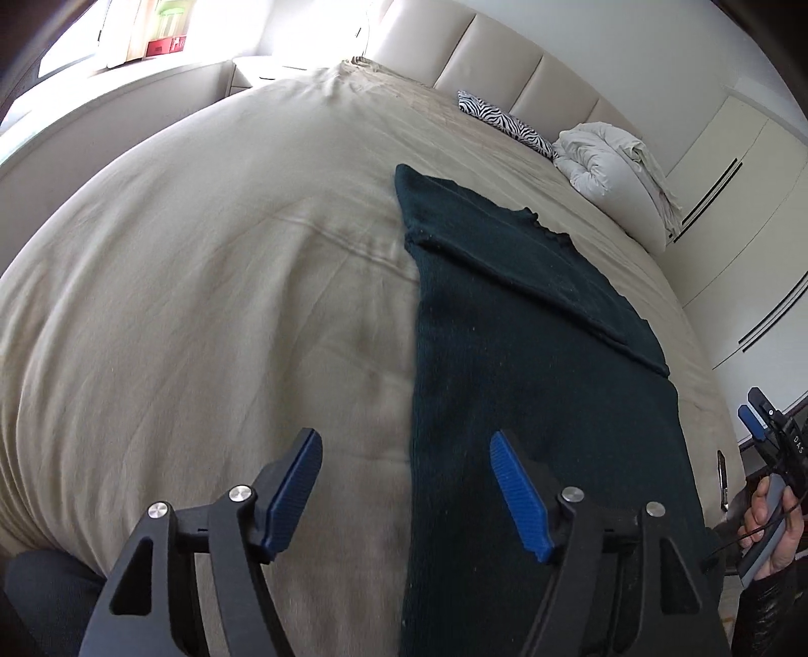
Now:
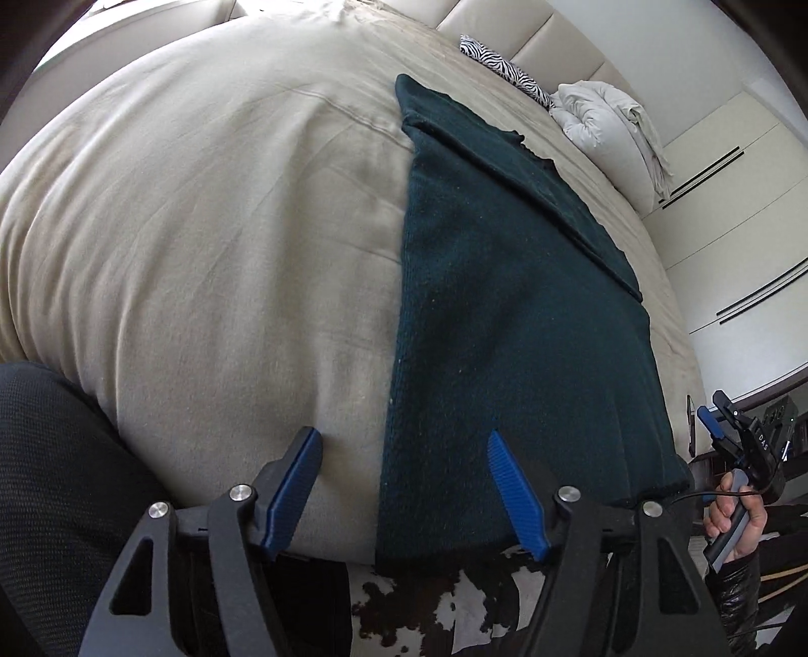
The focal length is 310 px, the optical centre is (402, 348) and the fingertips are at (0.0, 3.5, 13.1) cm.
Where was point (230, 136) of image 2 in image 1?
[201, 310]
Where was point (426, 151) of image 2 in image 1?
[434, 288]
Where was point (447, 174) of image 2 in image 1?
[461, 312]
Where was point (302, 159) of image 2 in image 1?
[287, 340]
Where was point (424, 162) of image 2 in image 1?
[433, 305]
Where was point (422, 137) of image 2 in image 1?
[429, 262]
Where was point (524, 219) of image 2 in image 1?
[547, 339]
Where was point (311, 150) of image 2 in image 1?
[297, 320]
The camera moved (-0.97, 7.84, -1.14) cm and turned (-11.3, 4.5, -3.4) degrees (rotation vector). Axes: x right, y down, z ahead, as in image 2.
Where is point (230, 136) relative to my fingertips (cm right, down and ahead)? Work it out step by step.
Same point in image 1: (201, 310)
Lens distortion: too large to triangulate
Depth ≈ 13.8 cm
Right of the camera ≈ -10.9 cm
Down from the camera ≈ -13.4 cm
From the fingertips = (right, down, depth) - fingertips = (-10.9, -13.4, 13.8) - (0.0, 3.5, 13.1) = (-10.9, -16.9, 0.7) cm
Between the fingers? no
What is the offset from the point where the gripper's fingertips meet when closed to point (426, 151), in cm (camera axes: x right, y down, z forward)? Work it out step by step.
Same point in image 1: (434, 288)
Lens distortion: too large to triangulate
Depth ≈ 22.4 cm
Right of the camera ≈ 2.0 cm
Down from the camera ≈ -16.8 cm
From the fingertips = (right, down, depth) - fingertips = (2.0, -16.8, 22.4) - (0.0, 3.5, 13.1) = (2.0, -20.3, 9.3) cm
Between the fingers? no
